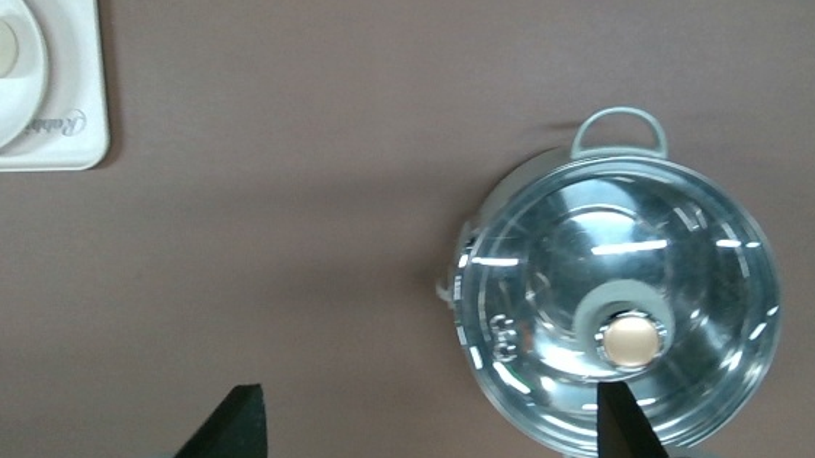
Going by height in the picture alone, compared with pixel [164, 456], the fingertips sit higher.
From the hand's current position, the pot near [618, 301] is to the right.
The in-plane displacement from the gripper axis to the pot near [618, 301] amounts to 0.117 meters right and 0.046 meters down.
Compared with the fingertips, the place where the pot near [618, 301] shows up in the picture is higher.
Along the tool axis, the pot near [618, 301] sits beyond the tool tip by 0.221 meters.
